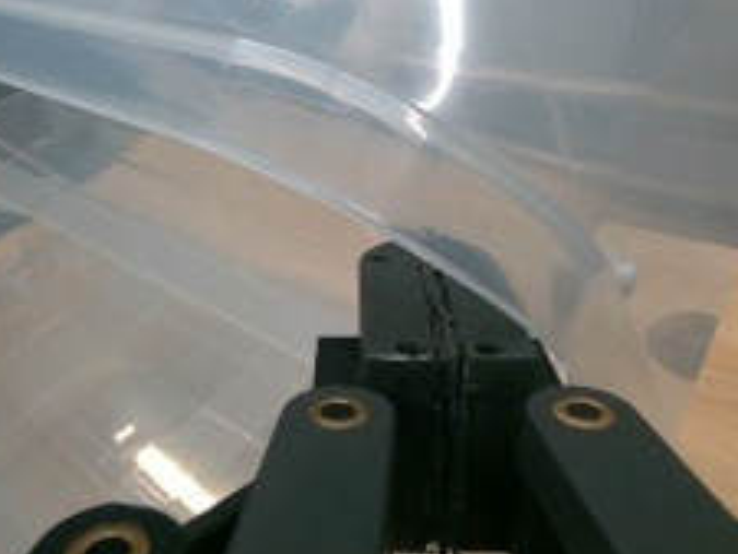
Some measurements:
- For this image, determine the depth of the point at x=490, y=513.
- 3.4 inches.
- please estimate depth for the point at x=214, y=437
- 13.7 inches.
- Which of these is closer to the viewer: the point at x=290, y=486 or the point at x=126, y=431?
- The point at x=290, y=486.
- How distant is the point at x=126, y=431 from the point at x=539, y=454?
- 12.9 inches.
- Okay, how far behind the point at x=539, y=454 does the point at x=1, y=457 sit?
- 11.5 inches.
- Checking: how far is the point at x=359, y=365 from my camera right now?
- 3.5 inches.
